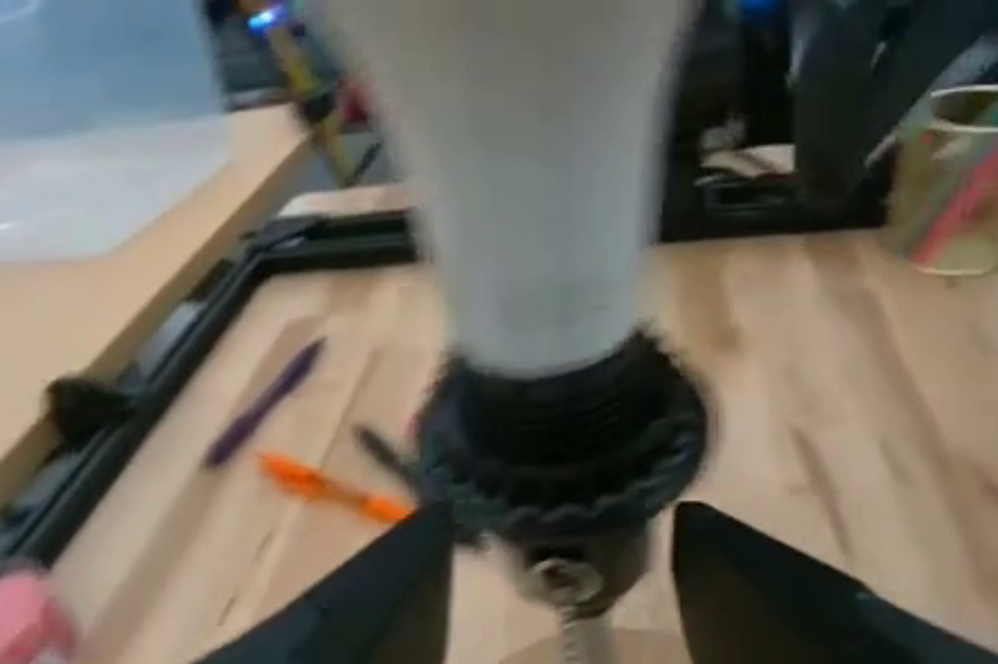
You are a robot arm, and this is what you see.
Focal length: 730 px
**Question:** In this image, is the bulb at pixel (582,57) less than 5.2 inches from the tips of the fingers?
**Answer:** Yes.

